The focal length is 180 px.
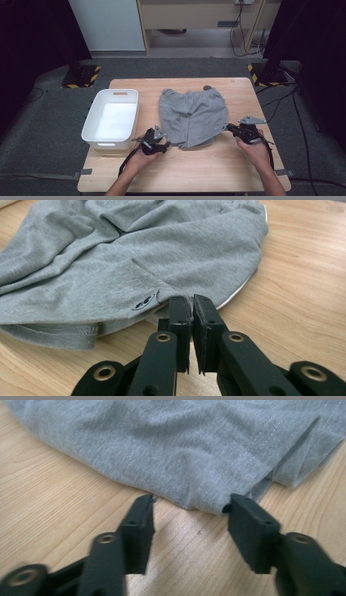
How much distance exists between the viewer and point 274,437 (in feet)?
0.367

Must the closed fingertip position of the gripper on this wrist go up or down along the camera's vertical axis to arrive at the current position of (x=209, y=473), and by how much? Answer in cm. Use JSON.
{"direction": "up", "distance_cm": 2.1}

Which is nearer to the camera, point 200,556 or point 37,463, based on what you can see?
point 200,556

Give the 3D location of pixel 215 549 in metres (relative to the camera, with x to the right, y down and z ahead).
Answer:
(0.027, 0.033, 0.112)

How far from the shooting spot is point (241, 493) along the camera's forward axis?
0.320 ft

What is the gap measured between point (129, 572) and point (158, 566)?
1.54 inches

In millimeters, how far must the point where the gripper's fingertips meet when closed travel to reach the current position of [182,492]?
15

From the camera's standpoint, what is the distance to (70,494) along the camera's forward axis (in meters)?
0.141

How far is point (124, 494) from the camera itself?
136mm

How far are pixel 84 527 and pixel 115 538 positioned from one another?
0.247 feet

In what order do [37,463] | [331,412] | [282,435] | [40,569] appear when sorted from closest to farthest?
1. [40,569]
2. [282,435]
3. [331,412]
4. [37,463]

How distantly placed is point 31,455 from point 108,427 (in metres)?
0.094

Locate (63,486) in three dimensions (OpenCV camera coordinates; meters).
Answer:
(-0.091, -0.010, 0.145)

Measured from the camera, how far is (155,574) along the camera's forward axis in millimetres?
109

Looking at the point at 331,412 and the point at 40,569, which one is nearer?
the point at 40,569

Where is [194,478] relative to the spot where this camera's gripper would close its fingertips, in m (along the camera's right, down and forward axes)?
(0.002, -0.018, -0.016)

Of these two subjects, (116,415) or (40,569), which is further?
(116,415)

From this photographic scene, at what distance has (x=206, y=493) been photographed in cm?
9.1

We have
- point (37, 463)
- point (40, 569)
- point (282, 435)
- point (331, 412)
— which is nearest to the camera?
point (40, 569)

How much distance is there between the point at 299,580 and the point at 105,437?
13.5cm

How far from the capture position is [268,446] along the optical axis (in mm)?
113

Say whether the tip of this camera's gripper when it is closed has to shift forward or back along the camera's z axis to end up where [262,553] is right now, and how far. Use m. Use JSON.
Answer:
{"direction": "back", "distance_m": 0.044}

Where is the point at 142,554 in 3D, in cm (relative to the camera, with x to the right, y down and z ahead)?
(-1.3, 2.3, 7.3)

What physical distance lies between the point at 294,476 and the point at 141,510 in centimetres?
9.8

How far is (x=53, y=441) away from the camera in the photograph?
14.2 centimetres

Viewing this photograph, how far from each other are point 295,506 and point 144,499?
101 mm

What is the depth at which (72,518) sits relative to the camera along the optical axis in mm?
132
